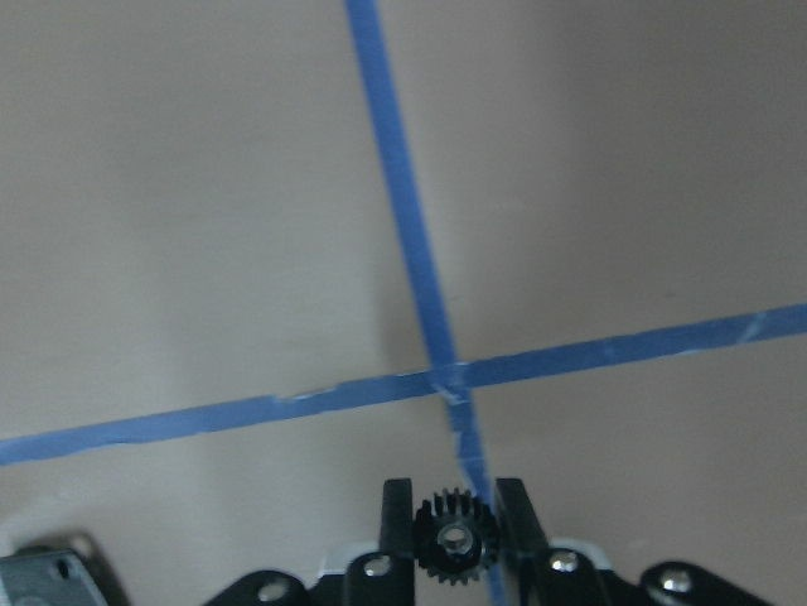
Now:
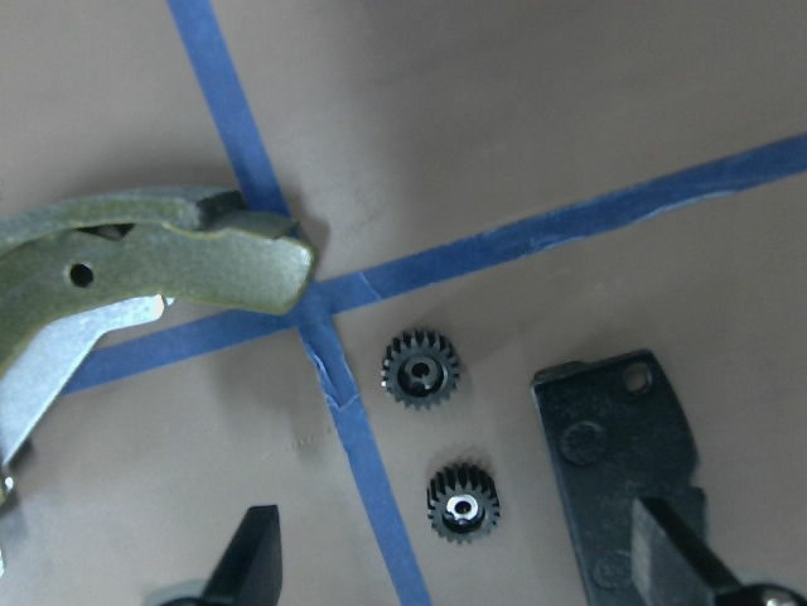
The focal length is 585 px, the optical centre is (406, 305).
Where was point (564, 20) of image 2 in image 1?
[4, 317]
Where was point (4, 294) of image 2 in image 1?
out of view
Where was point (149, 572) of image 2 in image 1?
out of view
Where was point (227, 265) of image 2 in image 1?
out of view
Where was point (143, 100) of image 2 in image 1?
out of view
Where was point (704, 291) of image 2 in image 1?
[120, 508]
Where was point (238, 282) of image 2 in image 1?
out of view
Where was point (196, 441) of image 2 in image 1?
out of view
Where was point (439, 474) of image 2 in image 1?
out of view
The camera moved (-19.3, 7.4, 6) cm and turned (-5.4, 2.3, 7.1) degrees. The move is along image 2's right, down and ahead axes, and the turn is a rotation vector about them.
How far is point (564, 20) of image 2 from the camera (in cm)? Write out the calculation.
In image 1: (4, 317)
Lens distortion: small
Corrected for the turn = (4, 317) rotated by (5.4, -2.3, -7.1) degrees = (-30, 314)
Disparity in x = -30 - 564 = -594 px
Pixels from centre = -30 - 406 = -436 px
Depth = (focal length * move right - pixels from centre * move ahead) / disparity = (585 * (-19.3) - (-436) * 6) / (-594) = (-11290.5 - (-2616)) / (-594) = -8674.5 / (-594) = 14.6 cm
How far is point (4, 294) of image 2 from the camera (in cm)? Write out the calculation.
In image 1: out of view, so can't triangulate
Depth by eye ~ 14.5 cm
